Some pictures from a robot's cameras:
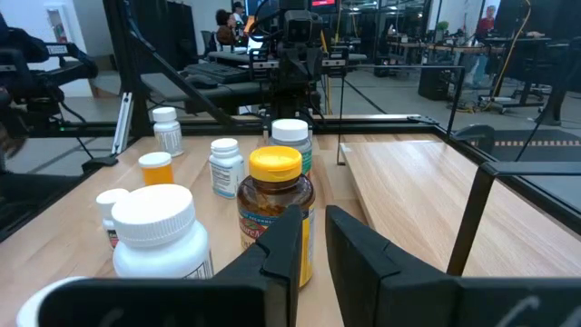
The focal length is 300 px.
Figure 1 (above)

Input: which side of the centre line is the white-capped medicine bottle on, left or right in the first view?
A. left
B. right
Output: A
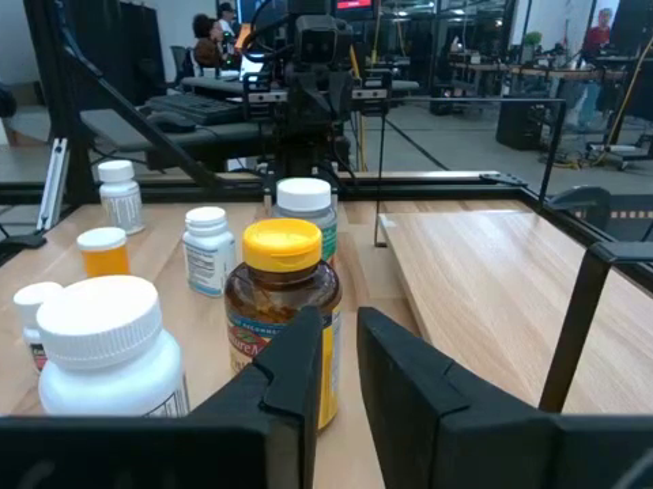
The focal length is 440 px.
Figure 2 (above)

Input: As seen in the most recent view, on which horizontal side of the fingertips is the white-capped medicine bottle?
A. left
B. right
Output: A
